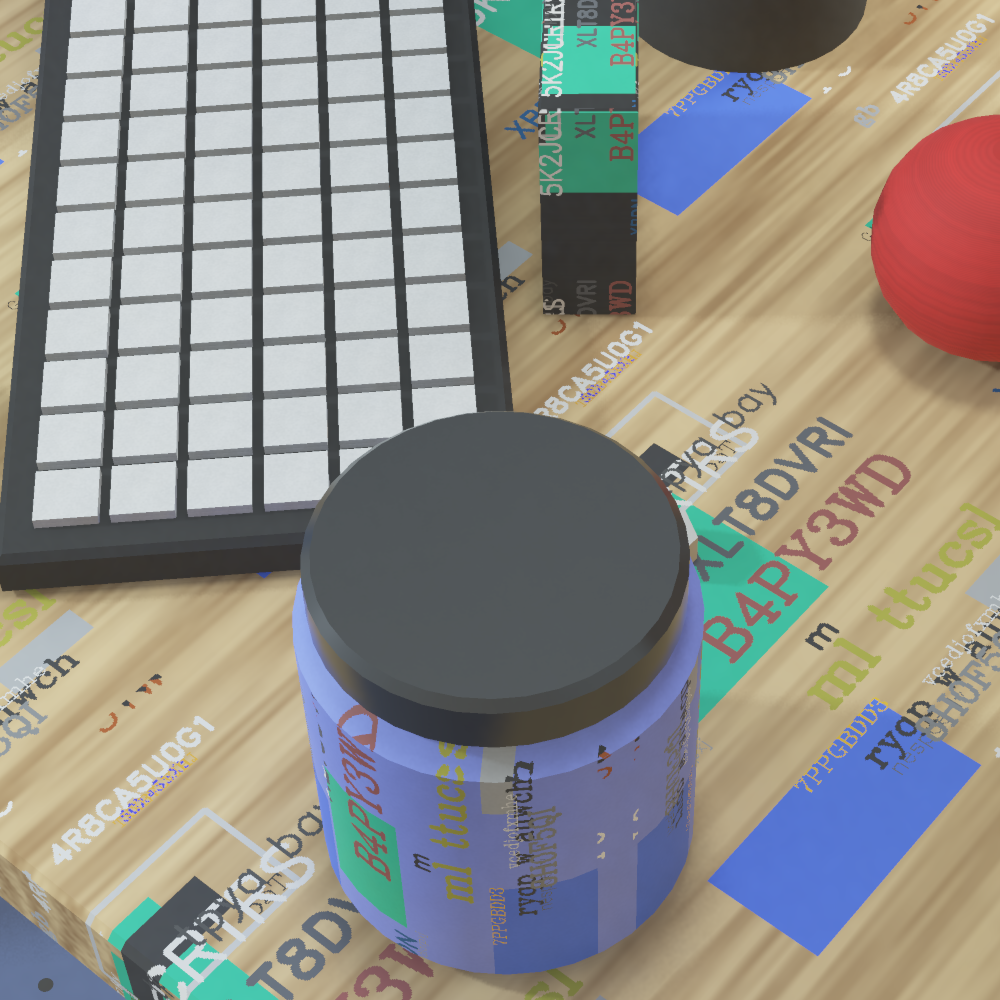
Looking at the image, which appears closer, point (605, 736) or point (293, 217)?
point (605, 736)

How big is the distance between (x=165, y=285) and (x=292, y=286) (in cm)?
3.4

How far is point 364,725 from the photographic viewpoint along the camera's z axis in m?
0.470

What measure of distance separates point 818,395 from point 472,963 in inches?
7.66

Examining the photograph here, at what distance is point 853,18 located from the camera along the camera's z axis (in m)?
0.726

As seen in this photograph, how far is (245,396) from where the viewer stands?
0.619 meters

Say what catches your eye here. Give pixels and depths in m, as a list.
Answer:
- jar [501, 688]: 0.453 m

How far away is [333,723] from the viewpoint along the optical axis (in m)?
0.474

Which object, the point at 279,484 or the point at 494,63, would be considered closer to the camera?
the point at 279,484

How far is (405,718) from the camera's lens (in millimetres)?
460

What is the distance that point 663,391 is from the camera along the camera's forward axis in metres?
0.637

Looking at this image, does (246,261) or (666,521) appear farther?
(246,261)

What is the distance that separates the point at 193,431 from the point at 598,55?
0.461 feet

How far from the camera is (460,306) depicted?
2.086 ft

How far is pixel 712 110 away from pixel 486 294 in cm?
11.1

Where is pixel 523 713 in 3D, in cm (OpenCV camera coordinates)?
(0.4, 4.0, 45.2)

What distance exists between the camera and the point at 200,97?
69.5 cm

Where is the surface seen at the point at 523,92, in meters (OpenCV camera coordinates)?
(0.007, -0.121, 0.717)
